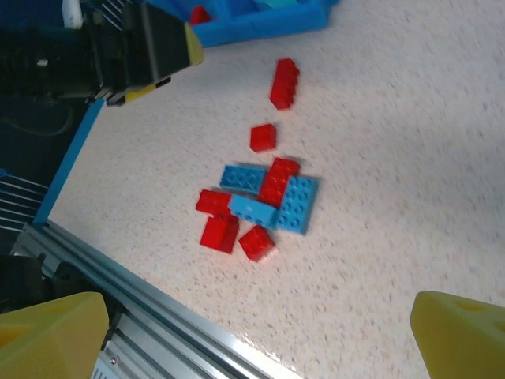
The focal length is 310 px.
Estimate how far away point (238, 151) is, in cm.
45.1
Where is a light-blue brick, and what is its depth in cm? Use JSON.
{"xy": [298, 197], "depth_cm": 35.4}
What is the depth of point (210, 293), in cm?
39.6
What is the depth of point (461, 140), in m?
0.31
